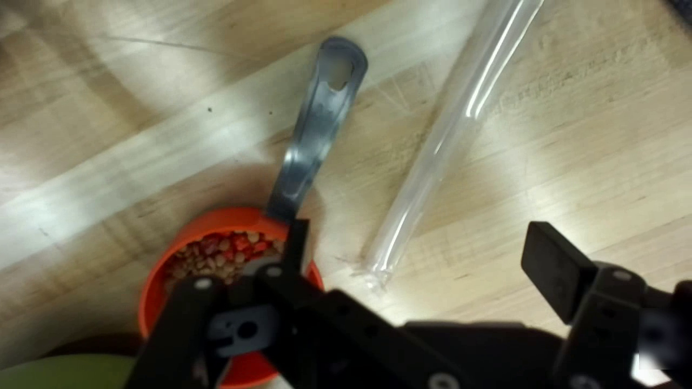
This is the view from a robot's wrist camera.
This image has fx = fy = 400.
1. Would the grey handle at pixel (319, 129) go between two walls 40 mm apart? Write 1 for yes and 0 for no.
1
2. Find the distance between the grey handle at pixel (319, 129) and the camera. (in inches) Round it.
7 in.
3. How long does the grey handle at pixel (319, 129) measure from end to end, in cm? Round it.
8 cm.
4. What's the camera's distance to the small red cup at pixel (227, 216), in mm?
177 mm.
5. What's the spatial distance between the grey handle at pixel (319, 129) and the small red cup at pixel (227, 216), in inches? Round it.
2 in.
